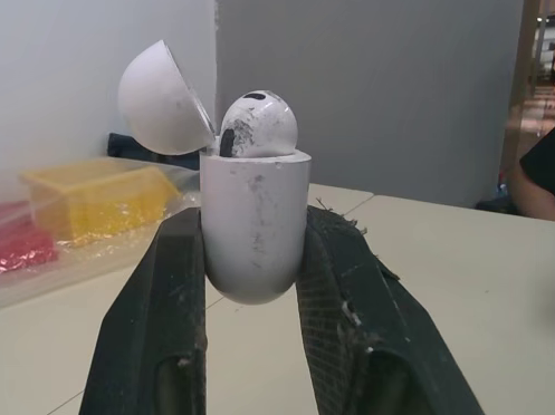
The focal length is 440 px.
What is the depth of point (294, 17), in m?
0.87
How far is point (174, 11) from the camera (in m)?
0.85
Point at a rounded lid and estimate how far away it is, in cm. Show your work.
Pixel: (165, 116)
Opposite edges: (132, 61), (186, 152)
Span in pixels = √((186 - 132)² + (152 - 61)²) = 106 px
Real span ≈ 2.0 cm
Distance from the camera = focal length · real span / span in pixels = 440 · 2.0 / 106 = 8.3 cm
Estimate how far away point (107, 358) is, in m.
0.06
